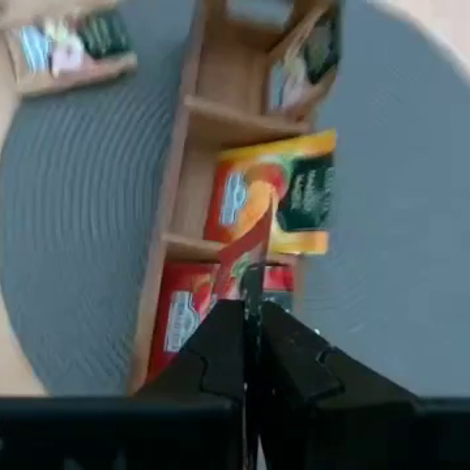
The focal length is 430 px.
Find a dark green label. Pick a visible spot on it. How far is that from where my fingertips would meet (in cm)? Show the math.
Where the fingertips would meet: at (245, 311), depth ≈ 10.9 cm
Dark green label: at (306, 203), depth ≈ 21.8 cm
Ahead = object depth - fingertip depth = 21.8 - 10.9 = 10.9 cm
Right of the fingertips ≈ 4.1 cm
Down from the fingertips ≈ -3.6 cm
Distance = √(ahead² + right² + down²) = √(10.9² + 4.1² + (-3.6)²) = 12.2 cm
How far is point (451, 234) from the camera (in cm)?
29.5
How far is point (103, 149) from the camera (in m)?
0.267
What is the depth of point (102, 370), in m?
0.235
